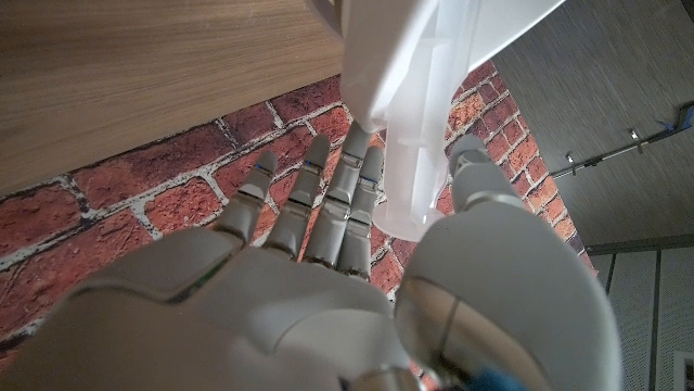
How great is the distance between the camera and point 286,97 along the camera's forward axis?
1.519ft

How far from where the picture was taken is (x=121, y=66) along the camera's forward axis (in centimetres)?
23.2

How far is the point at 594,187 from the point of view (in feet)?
5.123

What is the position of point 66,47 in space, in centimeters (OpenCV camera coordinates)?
(-22.9, -11.6, 19.4)

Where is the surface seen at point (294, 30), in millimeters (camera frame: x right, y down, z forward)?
(-79, -222, 336)

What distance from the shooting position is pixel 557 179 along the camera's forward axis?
1.663 m

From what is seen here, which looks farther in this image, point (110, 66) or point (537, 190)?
point (537, 190)

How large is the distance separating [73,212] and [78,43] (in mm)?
200

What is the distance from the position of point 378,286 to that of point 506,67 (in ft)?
5.690

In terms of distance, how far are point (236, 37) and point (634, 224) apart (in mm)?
2309

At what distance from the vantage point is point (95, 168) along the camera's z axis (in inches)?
12.35

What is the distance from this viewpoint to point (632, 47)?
4.013ft

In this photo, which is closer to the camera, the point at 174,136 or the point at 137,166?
the point at 137,166

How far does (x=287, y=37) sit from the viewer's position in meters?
0.339

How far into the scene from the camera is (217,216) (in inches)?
14.45

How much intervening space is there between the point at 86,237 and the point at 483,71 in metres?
1.010

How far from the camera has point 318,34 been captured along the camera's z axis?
37.3 cm

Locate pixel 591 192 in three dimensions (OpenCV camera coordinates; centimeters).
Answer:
(157.4, -6.8, 158.2)

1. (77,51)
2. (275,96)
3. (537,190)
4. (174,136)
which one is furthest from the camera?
(537,190)

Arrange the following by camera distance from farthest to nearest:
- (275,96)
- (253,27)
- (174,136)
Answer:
(275,96), (174,136), (253,27)

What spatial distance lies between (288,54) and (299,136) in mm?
124

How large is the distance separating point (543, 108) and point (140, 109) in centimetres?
198.2

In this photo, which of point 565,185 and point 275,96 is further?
point 565,185
